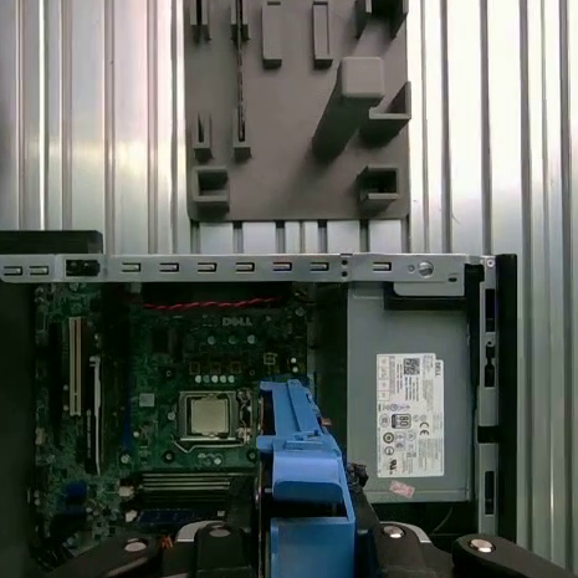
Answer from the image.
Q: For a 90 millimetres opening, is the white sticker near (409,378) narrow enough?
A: yes
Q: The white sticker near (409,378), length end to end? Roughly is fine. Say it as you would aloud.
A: seventy-seven millimetres
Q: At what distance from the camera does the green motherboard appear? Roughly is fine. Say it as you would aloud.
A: four hundred forty-one millimetres
